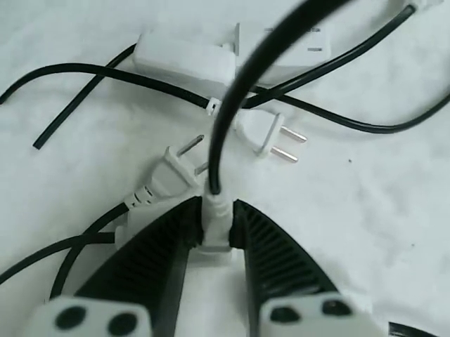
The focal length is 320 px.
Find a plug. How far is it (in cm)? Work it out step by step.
Pixel: (258, 128)
Edges: (265, 156), (274, 114)
Apparent size = sqrt((274 - 265)^2 + (156 - 114)^2) = 43 px
Actual size: about 2.3 cm
Distance from the camera = focal length * actual size / apparent size = 320 * 2.3 / 43 = 17.1 cm
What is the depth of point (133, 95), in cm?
18.1
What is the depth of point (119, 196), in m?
0.165
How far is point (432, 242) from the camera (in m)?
0.150
